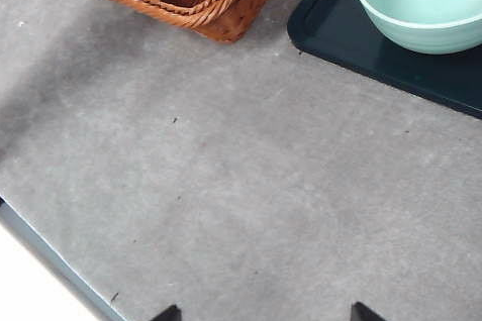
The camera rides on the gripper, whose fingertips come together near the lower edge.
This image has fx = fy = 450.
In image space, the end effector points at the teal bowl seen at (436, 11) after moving up.
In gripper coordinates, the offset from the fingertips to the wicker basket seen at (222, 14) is 3.2 centimeters left, 8.5 centimeters up and 27.6 centimeters forward.
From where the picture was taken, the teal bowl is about 34.0 centimeters away.
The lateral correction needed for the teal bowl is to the right.
